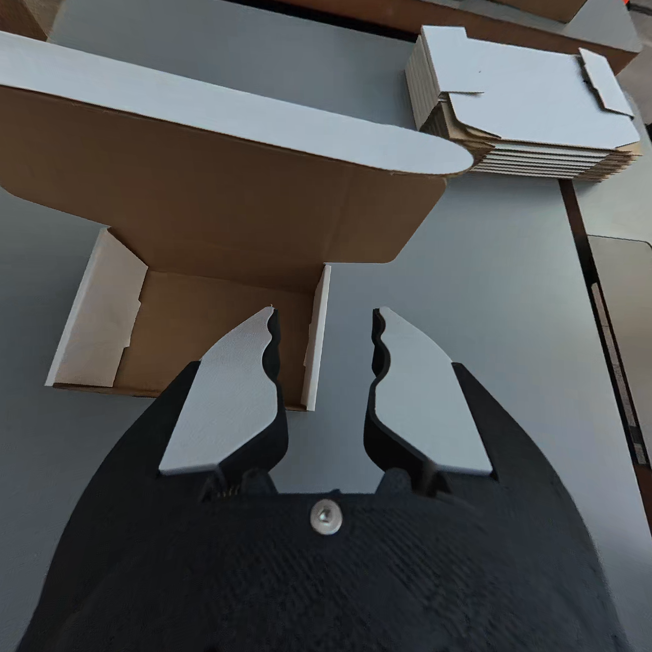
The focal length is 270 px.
- the spot at <605, 211> / the grey table seen at <476, 282> distance (inches): 8.9
- proximity winner the spot at <511, 442> vs the grey table seen at <476, 282>: spot at <511, 442>
- how much farther the spot at <605, 211> is than the spot at <619, 379> (inches): 2.4
- more remote of the spot at <279, 128> and the spot at <420, 8>: spot at <420, 8>
- distance camera to the spot at <505, 471> (inches): 2.4
